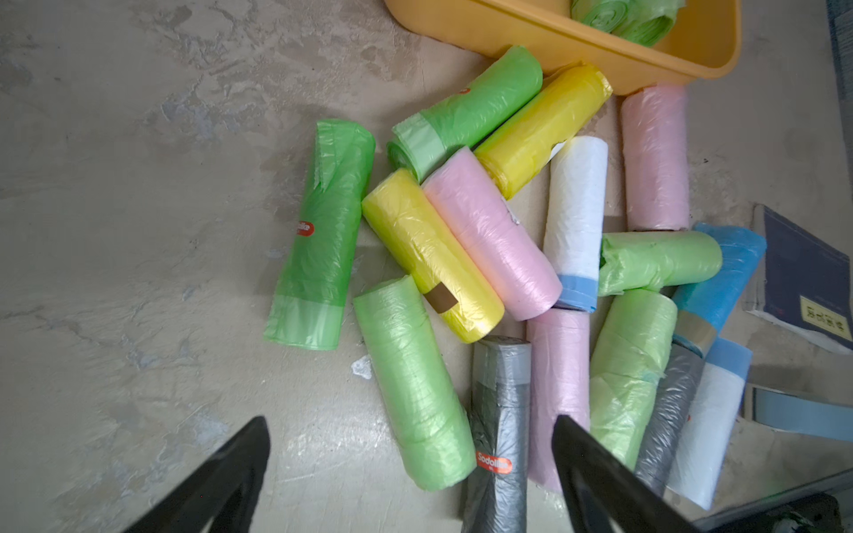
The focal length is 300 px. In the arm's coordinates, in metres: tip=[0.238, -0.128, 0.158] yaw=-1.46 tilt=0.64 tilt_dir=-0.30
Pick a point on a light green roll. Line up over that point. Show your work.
Light green roll: at (411, 383)
Going straight down, the gripper lands at: (359, 349)
Gap right in the image ≈ 0.029 m
Gap up in the image ≈ -0.015 m
Image right, in the arm's axes = (cos(yaw), sin(yaw)) = (cos(-1.46), sin(-1.46)) = (0.111, -0.994)
Image up, in the arm's axes = (-sin(yaw), cos(yaw)) = (0.994, 0.111)
Move = gap right × image right + gap up × image up = 0.029 × (0.111, -0.994) + (-0.015) × (0.994, 0.111) = (-0.012, -0.030) m
New position = tip + move = (0.238, -0.128) + (-0.012, -0.030) = (0.226, -0.158) m
Distance to move = √((-0.012)² + (-0.030)²) = 0.032 m
Lined up before moving (within 0.02 m)? 0.032 ≥ 0.02, so no
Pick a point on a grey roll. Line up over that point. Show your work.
Grey roll: at (501, 415)
Going straight down, the gripper lands at: (359, 349)
Gap right in the image ≈ 0.100 m
Gap up in the image ≈ -0.044 m
Image right, in the arm's axes = (cos(yaw), sin(yaw)) = (cos(-1.46), sin(-1.46)) = (0.111, -0.994)
Image up, in the arm's axes = (-sin(yaw), cos(yaw)) = (0.994, 0.111)
Move = gap right × image right + gap up × image up = 0.100 × (0.111, -0.994) + (-0.044) × (0.994, 0.111) = (-0.033, -0.104) m
New position = tip + move = (0.238, -0.128) + (-0.033, -0.104) = (0.205, -0.232) m
Distance to move = √((-0.033)² + (-0.104)²) = 0.109 m
Lined up before moving (within 0.02 m)? 0.109 ≥ 0.02, so no
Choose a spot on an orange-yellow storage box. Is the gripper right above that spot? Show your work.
Orange-yellow storage box: at (599, 60)
Going straight down, the gripper lands at: (359, 349)
Gap right in the image ≈ 0.193 m
Gap up in the image ≈ 0.224 m
Image right, in the arm's axes = (cos(yaw), sin(yaw)) = (cos(-1.46), sin(-1.46)) = (0.111, -0.994)
Image up, in the arm's axes = (-sin(yaw), cos(yaw)) = (0.994, 0.111)
Move = gap right × image right + gap up × image up = 0.193 × (0.111, -0.994) + 0.224 × (0.994, 0.111) = (0.244, -0.167) m
New position = tip + move = (0.238, -0.128) + (0.244, -0.167) = (0.482, -0.295) m
Distance to move = √(0.244² + (-0.167)²) = 0.296 m
Lined up (within 0.02 m)? 0.296 ≥ 0.02, so no
